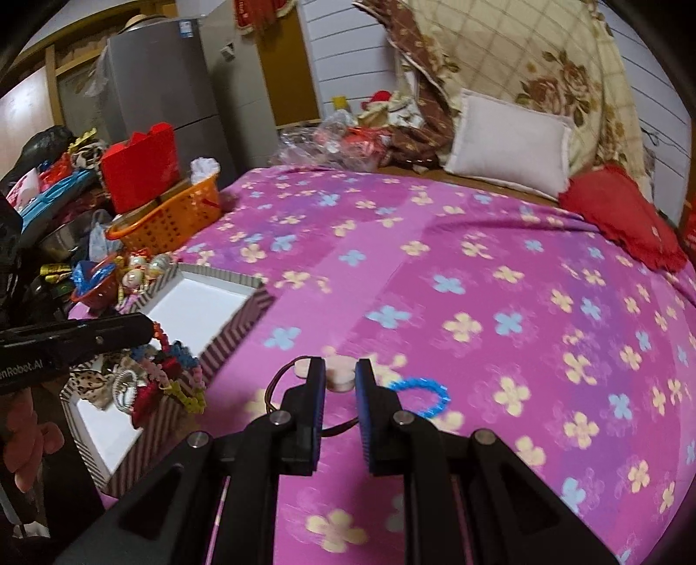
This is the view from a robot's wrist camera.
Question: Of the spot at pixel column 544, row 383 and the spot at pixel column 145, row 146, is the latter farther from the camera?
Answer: yes

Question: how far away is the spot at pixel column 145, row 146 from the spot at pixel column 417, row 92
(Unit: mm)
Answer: around 822 millimeters

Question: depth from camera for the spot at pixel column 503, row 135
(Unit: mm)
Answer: around 584 millimeters

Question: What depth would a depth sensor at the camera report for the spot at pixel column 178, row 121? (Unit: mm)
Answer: around 955 millimeters

